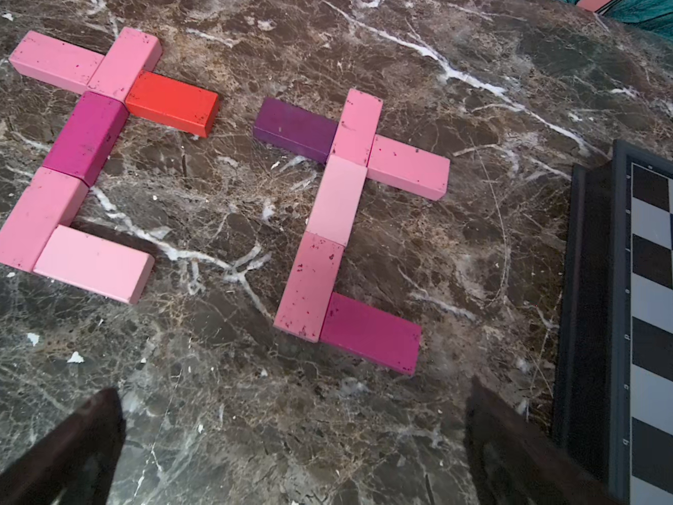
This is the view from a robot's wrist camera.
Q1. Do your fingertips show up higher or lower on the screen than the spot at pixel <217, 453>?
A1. higher

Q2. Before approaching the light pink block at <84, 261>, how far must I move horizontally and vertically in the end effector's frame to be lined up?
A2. left by 5.0 inches, down by 1.2 inches

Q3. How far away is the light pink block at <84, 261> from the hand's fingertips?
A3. 6.7 inches

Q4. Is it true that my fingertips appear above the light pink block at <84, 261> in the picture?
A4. no

